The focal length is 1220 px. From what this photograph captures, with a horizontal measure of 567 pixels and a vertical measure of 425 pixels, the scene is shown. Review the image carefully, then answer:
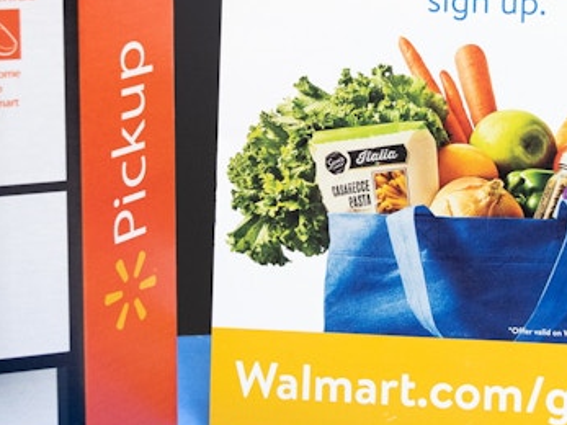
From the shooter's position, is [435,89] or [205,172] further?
[205,172]

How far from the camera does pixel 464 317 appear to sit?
803 mm

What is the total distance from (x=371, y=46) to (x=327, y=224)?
0.40ft

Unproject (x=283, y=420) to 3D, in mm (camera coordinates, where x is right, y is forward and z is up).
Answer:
(0, 832, -139)

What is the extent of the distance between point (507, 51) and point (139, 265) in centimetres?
27

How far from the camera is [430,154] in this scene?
0.79 meters

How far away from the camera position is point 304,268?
2.67 feet

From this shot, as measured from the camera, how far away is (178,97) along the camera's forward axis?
1.08 m

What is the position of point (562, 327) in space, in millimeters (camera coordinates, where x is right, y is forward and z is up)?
(181, 801, -74)

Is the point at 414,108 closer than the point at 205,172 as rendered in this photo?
Yes

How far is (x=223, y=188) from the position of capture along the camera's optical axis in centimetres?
82

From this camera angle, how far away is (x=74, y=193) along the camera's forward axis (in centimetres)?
71

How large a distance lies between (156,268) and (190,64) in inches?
13.6

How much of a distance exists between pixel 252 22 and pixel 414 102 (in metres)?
0.12

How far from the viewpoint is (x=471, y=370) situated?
0.81 metres

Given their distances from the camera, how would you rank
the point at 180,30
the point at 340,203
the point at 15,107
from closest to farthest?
the point at 15,107 < the point at 340,203 < the point at 180,30

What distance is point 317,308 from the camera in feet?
2.68

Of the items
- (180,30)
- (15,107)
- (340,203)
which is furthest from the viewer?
(180,30)

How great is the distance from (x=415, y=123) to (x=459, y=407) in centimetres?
19

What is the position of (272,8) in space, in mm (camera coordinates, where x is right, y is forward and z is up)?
(-8, 805, 135)

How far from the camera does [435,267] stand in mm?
799

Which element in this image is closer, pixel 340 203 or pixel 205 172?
pixel 340 203

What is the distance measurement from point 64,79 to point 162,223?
5.2 inches
